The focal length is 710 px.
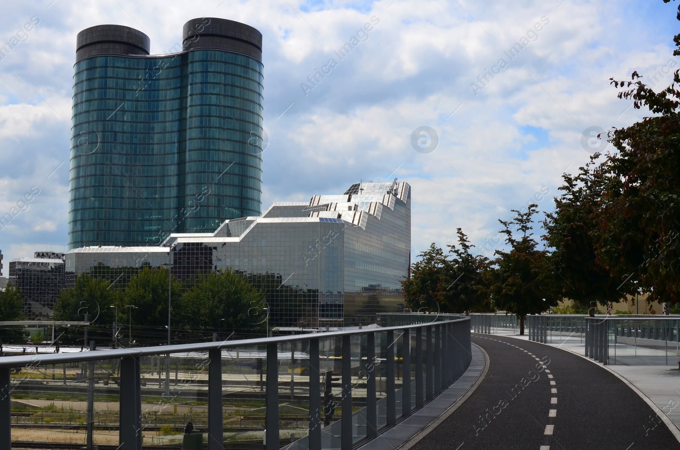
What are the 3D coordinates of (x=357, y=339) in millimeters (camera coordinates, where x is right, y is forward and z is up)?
(200, 8289, -1332)

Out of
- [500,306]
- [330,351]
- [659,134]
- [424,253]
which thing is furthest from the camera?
[424,253]

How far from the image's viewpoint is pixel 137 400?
13.7 feet

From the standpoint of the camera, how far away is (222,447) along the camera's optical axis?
201 inches

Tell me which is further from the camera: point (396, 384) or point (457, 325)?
point (457, 325)

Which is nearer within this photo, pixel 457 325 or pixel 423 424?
pixel 423 424

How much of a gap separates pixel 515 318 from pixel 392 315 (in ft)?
58.7

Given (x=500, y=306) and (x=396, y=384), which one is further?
(x=500, y=306)

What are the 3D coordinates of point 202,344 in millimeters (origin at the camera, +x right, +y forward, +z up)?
(-947, 4926, -830)

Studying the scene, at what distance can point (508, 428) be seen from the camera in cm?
945

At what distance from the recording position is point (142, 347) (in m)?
4.07

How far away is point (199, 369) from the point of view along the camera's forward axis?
15.9 feet

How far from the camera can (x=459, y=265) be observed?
66000 millimetres

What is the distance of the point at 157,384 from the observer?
4.34m

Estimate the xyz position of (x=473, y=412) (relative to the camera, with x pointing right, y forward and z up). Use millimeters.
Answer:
(2061, 11023, -2903)

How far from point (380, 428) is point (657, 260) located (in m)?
4.36

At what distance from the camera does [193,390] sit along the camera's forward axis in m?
4.77

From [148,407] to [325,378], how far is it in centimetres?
323

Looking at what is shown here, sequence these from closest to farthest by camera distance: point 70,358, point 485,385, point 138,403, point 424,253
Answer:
point 70,358 → point 138,403 → point 485,385 → point 424,253

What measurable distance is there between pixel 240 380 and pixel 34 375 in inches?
87.7

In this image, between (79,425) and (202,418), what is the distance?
54.0 inches

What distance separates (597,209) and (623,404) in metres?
11.1

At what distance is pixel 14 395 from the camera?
3250 millimetres
